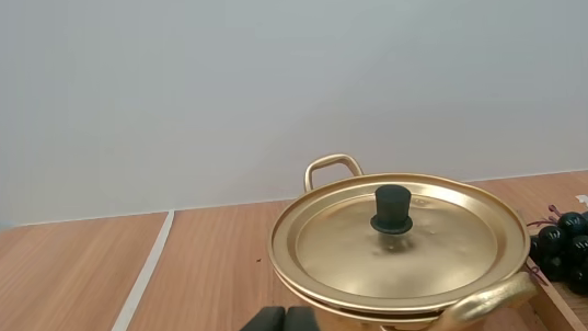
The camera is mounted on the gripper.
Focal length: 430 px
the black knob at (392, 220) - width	21 mm.
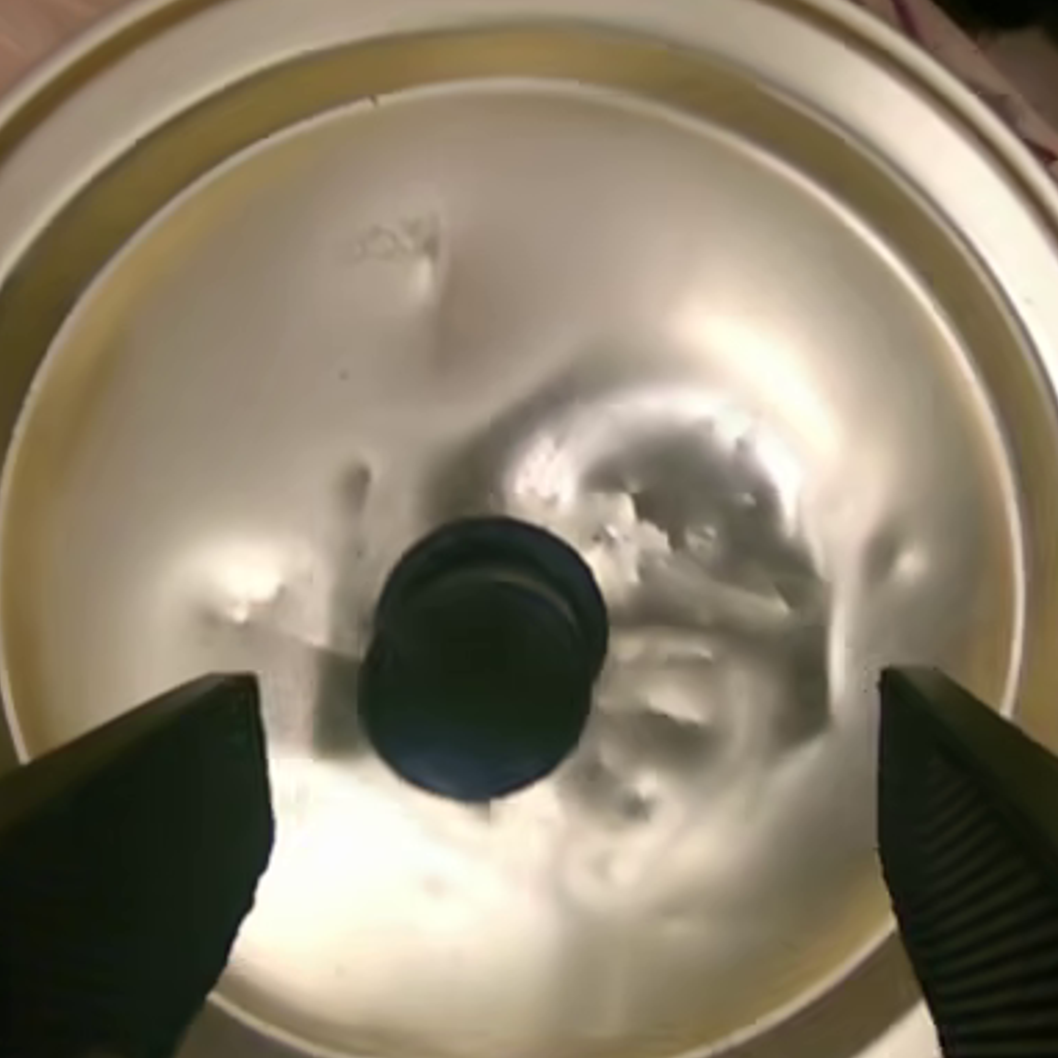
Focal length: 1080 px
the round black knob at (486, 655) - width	22 mm.
